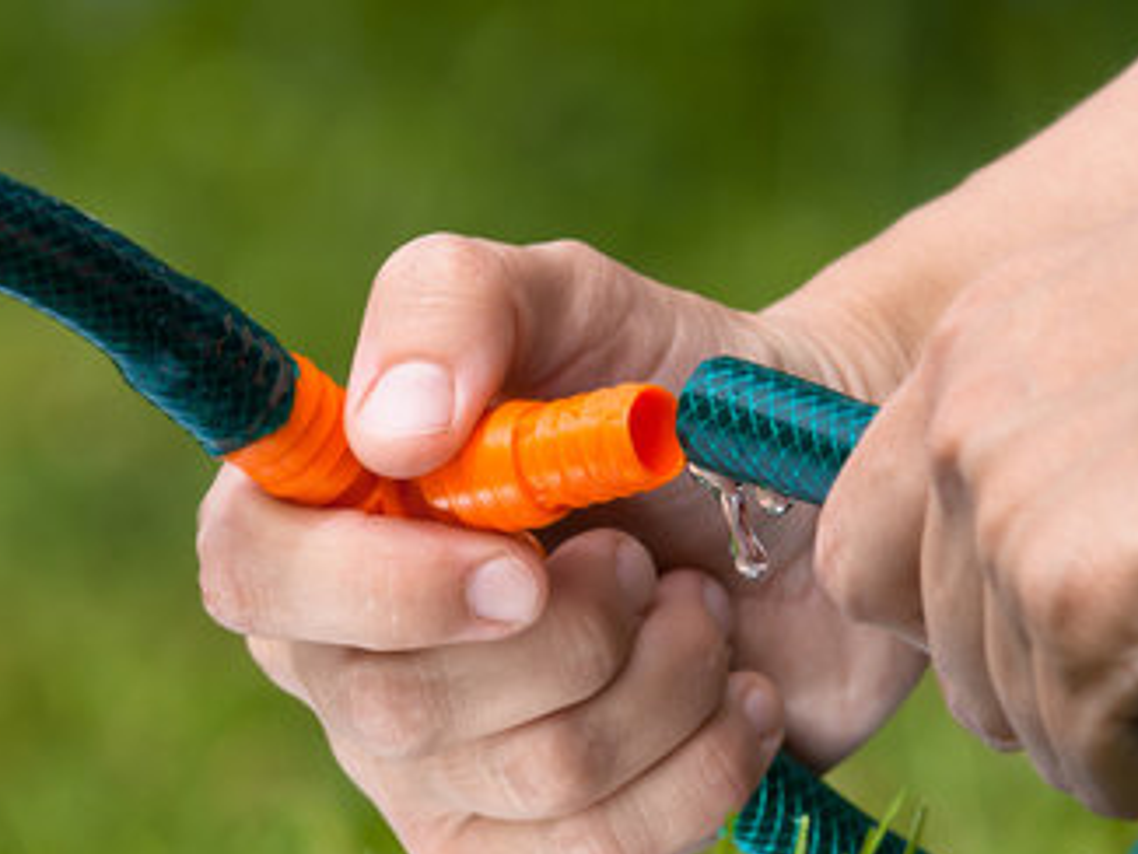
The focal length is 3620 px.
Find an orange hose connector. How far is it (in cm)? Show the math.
Location: (488, 463)
Opposite edges: (232, 463), (681, 453)
Apparent span = √((681 − 232)² + (463 − 453)²) = 449 px
True span ≈ 6.2 cm
Distance = focal length × true span ÷ apparent span = 3620 × 6.2 ÷ 449 = 50.0 cm
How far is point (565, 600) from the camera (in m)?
0.529
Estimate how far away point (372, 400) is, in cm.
49.9
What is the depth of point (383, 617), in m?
0.508
